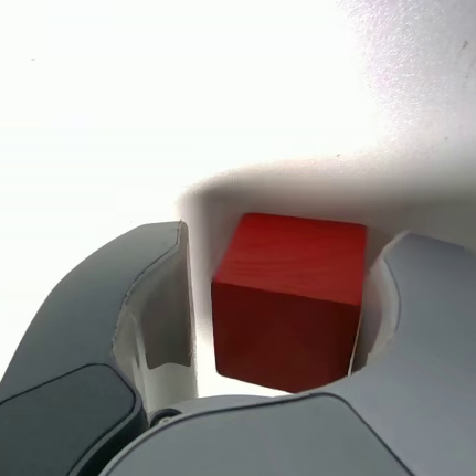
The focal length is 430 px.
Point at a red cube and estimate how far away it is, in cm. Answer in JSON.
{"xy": [287, 282], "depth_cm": 11.4}
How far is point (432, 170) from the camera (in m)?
0.118
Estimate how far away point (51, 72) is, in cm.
14.3
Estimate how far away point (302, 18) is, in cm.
10.8
